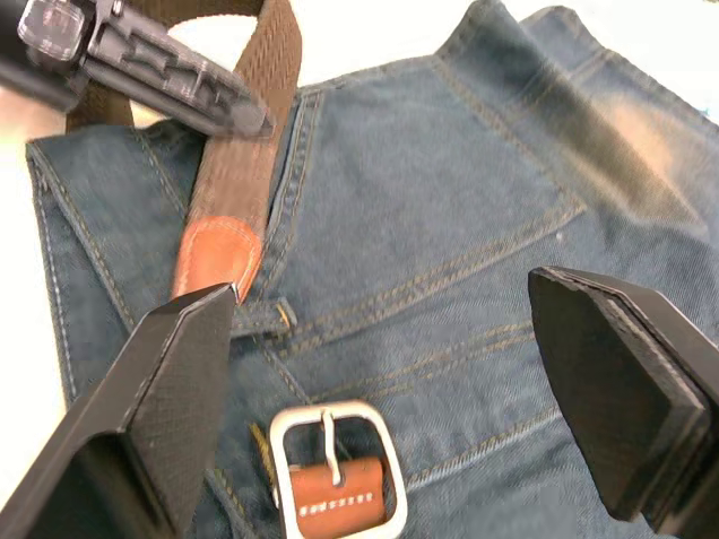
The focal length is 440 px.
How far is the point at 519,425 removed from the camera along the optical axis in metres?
0.179

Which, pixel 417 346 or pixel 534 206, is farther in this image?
pixel 534 206

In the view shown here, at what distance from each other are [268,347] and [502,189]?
0.161 metres

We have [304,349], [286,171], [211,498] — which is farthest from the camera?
[286,171]

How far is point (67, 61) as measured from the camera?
154 millimetres

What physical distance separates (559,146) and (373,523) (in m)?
0.241

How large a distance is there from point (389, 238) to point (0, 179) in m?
0.180

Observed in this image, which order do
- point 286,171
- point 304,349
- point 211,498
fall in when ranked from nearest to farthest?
point 211,498
point 304,349
point 286,171

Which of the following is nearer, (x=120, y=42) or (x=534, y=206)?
(x=120, y=42)

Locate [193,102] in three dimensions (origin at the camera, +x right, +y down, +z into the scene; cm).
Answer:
(-6.9, -7.0, 18.2)

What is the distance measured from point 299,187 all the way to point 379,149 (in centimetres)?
5.6

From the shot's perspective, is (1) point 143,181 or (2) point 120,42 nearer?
(2) point 120,42

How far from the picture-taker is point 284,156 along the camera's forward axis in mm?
237

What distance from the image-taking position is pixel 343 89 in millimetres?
275

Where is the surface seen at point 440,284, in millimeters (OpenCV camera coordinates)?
(39, 7, 212)

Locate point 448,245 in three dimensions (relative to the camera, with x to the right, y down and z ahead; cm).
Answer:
(4.5, -1.2, 22.5)

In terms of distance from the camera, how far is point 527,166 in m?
0.268

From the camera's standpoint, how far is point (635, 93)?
342 millimetres

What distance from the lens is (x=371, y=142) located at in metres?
0.255

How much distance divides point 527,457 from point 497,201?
0.445 feet

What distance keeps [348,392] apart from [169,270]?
92 millimetres

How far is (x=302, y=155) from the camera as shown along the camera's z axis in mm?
240

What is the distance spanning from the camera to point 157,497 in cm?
6.3
